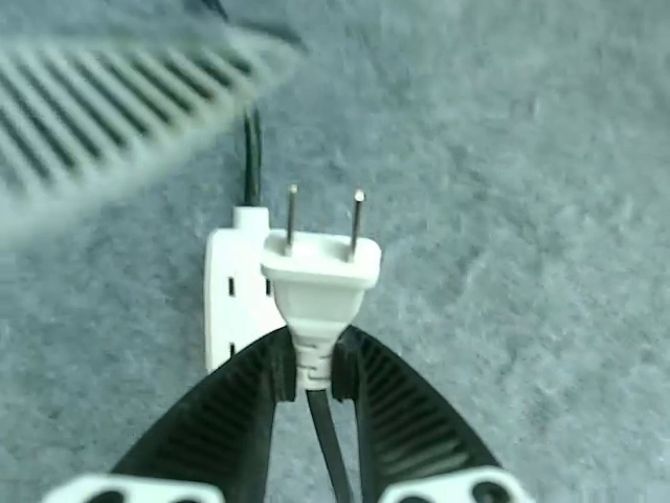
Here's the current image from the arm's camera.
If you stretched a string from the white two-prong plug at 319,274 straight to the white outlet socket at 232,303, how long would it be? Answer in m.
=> Approximately 0.064m.
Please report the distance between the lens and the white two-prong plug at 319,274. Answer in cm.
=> Approximately 10.1cm.
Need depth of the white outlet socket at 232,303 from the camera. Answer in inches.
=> Approximately 6.1in.
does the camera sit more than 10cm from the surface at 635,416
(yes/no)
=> Yes.
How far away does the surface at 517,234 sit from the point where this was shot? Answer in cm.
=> Approximately 17.9cm.
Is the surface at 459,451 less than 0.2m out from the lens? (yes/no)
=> Yes.
